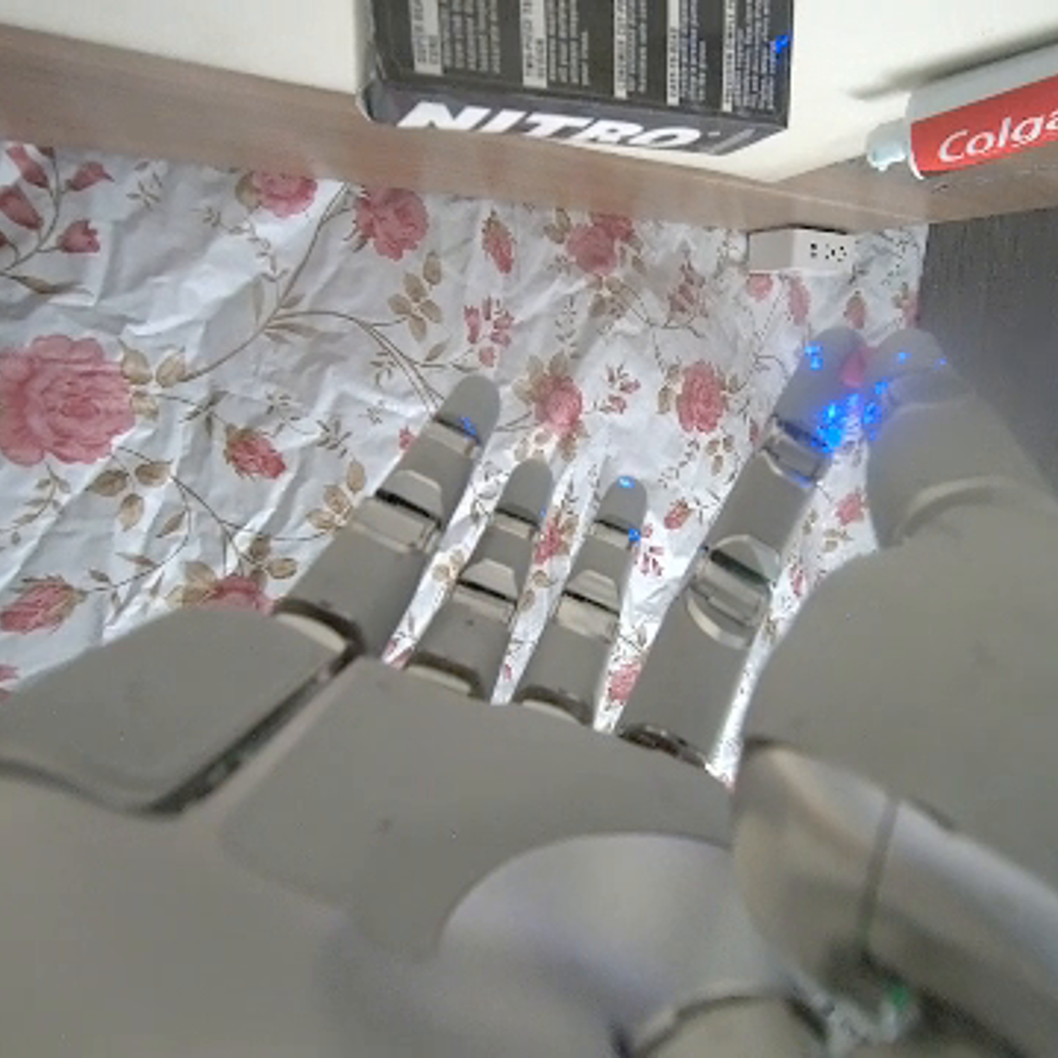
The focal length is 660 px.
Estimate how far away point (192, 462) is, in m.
0.50
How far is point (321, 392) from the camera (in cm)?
53.4
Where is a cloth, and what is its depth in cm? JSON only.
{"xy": [54, 371], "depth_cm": 43.4}
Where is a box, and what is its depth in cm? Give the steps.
Pixel: (653, 74)
Edge pixels: (362, 77), (786, 77)
Apparent size = 786 - 362 = 424 px
True size ~ 12.9 cm
Depth = focal length * true size / apparent size = 660 * 12.9 / 424 = 20.1 cm
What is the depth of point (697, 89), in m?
0.20
